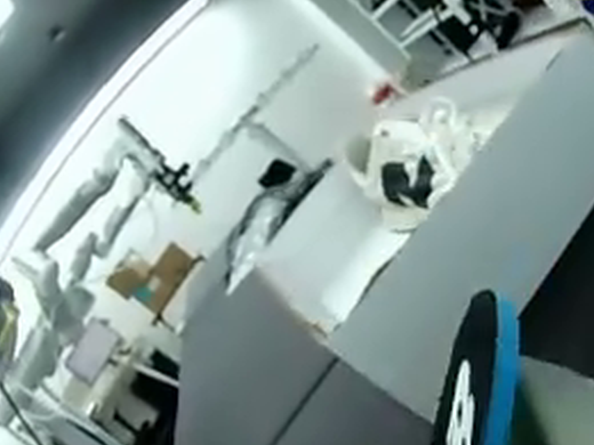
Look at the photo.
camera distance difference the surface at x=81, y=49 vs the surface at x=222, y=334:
3.36m
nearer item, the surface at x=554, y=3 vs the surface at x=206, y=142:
the surface at x=554, y=3
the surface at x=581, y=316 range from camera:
0.24m
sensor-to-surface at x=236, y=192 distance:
4.41m
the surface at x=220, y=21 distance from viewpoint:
4.63m
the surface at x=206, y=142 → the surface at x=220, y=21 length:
1.25m
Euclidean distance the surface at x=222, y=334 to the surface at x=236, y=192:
3.43m
